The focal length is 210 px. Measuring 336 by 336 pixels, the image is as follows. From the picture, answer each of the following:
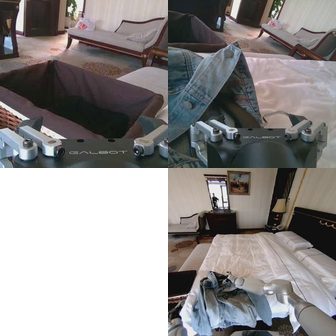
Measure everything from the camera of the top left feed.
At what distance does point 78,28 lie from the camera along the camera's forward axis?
12.050 feet

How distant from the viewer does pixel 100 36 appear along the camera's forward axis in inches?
131.89

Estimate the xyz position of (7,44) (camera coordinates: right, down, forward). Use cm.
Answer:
(-115.2, -59.4, 314.1)

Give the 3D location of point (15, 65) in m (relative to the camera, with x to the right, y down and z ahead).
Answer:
(-0.857, -0.238, 2.633)

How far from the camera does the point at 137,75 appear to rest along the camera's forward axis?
1.471 m

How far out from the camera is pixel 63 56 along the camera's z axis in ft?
10.945

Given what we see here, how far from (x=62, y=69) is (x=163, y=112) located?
14.73 inches

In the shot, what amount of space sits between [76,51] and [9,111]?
325.3 centimetres

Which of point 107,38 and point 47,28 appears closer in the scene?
point 107,38

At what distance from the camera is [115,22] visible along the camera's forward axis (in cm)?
389.0

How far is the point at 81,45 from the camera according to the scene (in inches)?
165.32

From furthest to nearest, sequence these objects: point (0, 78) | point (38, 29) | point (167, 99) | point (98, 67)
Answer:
1. point (38, 29)
2. point (98, 67)
3. point (167, 99)
4. point (0, 78)

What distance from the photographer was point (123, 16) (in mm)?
3777

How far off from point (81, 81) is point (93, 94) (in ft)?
0.206

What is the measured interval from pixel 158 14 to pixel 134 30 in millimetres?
461

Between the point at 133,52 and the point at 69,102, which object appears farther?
the point at 133,52

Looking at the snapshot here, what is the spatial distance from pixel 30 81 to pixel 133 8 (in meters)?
3.398

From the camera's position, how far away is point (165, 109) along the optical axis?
60.1 centimetres

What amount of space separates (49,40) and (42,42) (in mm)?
275

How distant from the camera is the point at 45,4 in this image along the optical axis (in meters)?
4.457

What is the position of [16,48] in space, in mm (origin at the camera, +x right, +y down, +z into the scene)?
(-940, -494, 2895)

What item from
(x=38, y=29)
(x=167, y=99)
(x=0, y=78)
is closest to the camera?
(x=0, y=78)

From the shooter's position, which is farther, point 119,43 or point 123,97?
point 119,43
